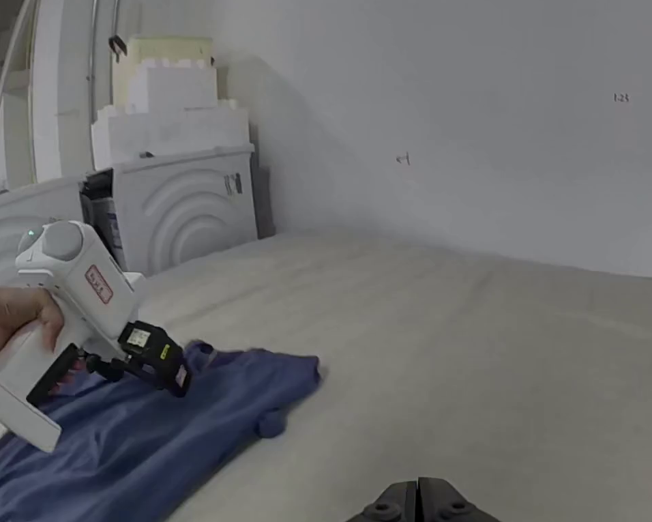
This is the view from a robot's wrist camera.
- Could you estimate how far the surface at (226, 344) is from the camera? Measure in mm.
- 592 mm
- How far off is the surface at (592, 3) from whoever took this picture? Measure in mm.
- 698 mm
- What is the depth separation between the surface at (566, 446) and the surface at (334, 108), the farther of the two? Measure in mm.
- 1013 mm
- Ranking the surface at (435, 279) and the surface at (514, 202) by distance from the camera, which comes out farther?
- The surface at (514, 202)
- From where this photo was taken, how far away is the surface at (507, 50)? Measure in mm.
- 885 mm
